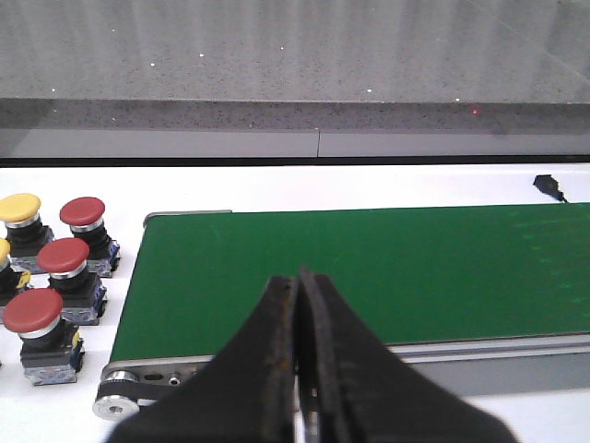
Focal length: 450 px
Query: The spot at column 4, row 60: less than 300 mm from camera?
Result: nope
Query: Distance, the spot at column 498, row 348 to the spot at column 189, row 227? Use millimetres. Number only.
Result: 264
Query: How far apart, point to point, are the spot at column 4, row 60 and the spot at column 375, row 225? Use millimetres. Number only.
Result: 567
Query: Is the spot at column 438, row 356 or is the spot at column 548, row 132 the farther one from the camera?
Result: spot at column 548, row 132
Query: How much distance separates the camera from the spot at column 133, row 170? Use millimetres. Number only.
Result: 597
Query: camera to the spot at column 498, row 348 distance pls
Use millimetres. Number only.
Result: 322
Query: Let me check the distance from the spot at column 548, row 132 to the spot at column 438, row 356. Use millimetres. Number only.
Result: 422
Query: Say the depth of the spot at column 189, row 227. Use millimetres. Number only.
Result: 404
